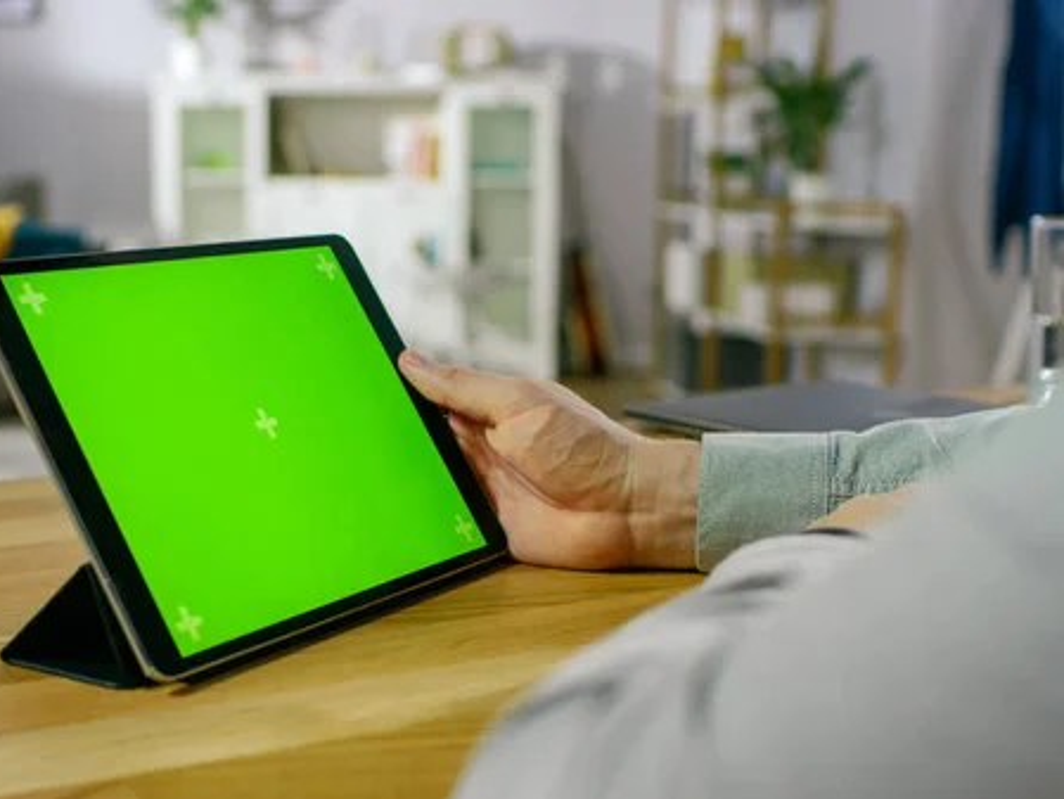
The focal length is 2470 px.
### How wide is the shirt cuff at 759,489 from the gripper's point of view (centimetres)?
roughly 6.5 centimetres

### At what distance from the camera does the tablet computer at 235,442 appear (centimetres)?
roughly 129.1 centimetres

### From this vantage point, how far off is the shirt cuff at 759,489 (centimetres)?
roughly 139.5 centimetres

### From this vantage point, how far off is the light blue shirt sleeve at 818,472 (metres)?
roughly 1.394 metres

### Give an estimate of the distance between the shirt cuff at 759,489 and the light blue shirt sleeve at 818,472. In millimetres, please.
roughly 35 millimetres

